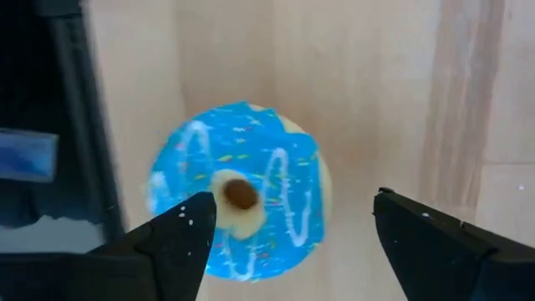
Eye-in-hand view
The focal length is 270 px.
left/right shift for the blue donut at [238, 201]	Left by 2.4 centimetres
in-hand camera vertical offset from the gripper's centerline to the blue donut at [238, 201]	Down by 0.9 centimetres
